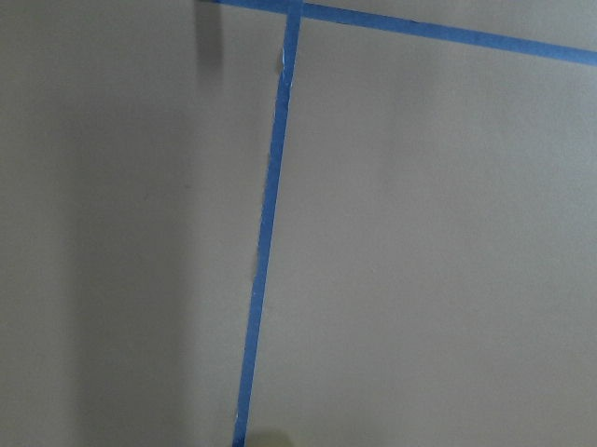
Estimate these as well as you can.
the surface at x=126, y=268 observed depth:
328 millimetres
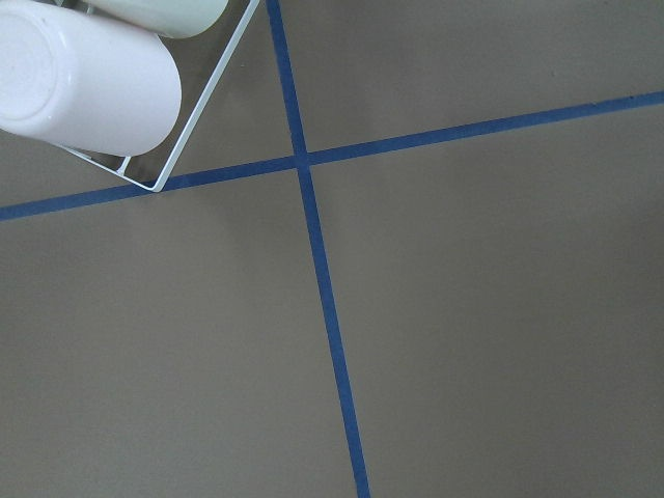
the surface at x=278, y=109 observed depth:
369 millimetres
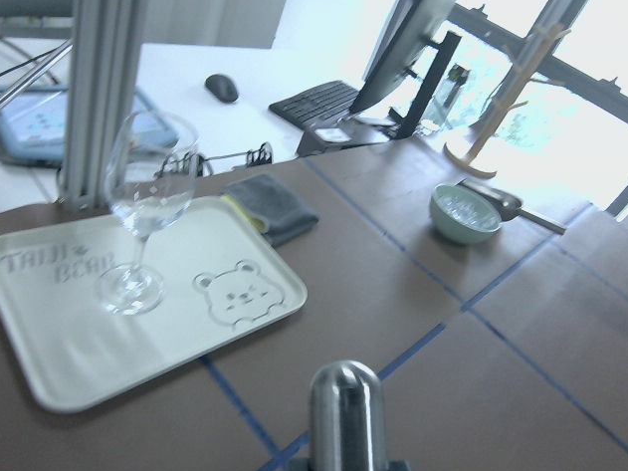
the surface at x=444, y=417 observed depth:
529 millimetres
